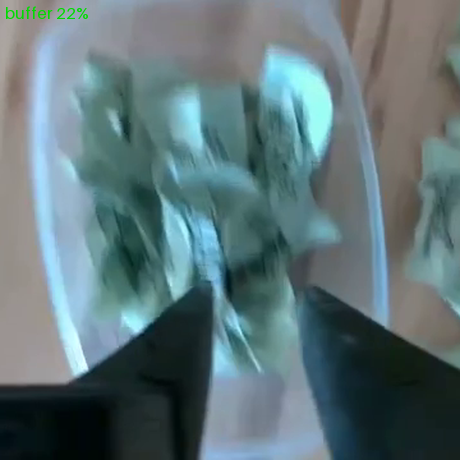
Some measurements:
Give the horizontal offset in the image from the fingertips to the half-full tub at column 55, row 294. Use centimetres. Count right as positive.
-7.8
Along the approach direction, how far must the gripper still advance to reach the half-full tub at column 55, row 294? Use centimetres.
5.2
